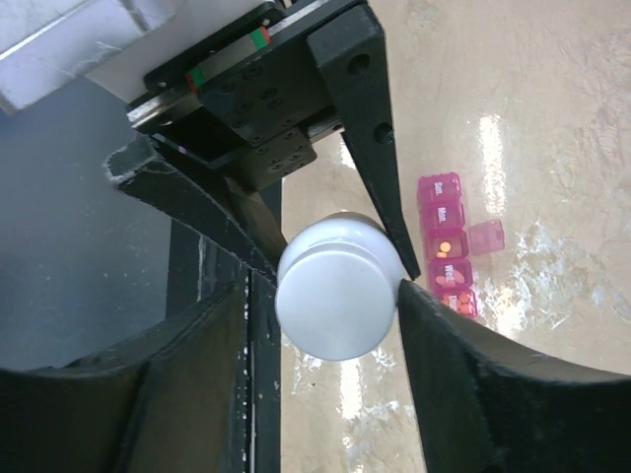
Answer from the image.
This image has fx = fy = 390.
Tell me the distance from the viewpoint to the spot at (211, 118). Roughly is fine. Say it as you would aloud.
=> fourteen centimetres
What distance separates the spot at (386, 310) from the camera? Roughly is fine. Say it as you would aloud.
=> twelve centimetres
Could you tell me how far apart the spot at (537, 250) and the spot at (387, 263) really are? Roughly is fine. Say it as you would aloud.
=> twenty-nine centimetres
Between the spot at (537, 250) and the spot at (379, 59), which is further from where the shot was taken?
=> the spot at (537, 250)
Find the depth of the spot at (615, 152). Roughly is fine. Say it as you would aloud.
=> thirty-six centimetres
what is distance of the spot at (79, 73) to the camera
Roughly is fine. Say it as you would aloud.
=> eight centimetres
Estimate depth: the spot at (387, 263). Roughly is fine. Say it as you would aloud.
=> fifteen centimetres
